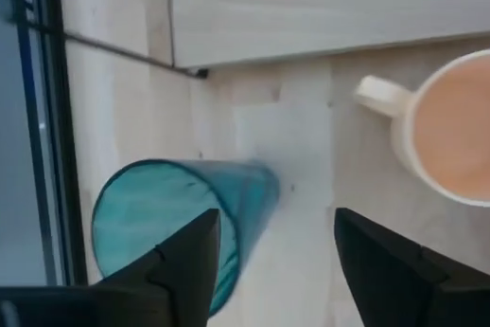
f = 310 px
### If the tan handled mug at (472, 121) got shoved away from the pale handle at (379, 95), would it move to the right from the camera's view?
yes

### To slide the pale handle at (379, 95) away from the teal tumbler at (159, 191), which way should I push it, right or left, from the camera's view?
right

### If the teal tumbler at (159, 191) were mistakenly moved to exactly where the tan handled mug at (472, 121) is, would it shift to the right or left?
right

